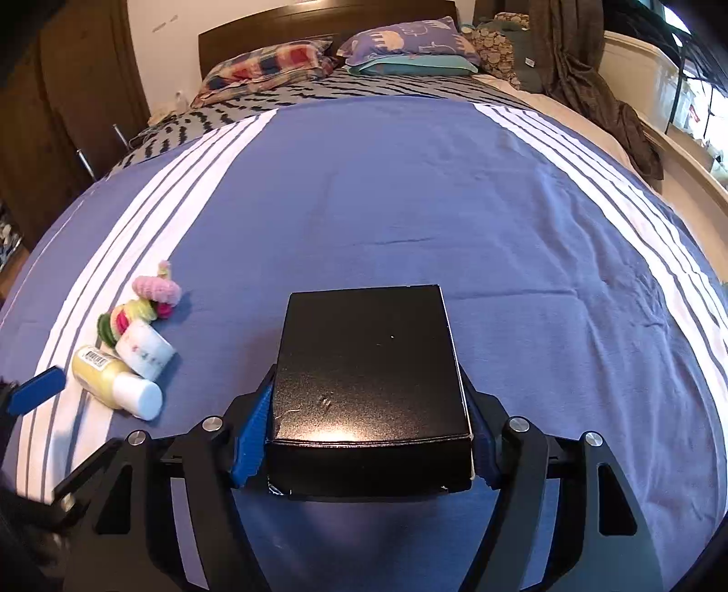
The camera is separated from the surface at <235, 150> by 36 cm.
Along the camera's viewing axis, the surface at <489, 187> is 24 cm out.
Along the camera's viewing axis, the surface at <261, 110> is 61 cm out.
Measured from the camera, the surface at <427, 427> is 8 cm away.
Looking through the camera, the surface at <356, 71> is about 90 cm away.
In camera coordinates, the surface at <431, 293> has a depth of 12 cm.
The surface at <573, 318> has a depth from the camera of 14 cm.
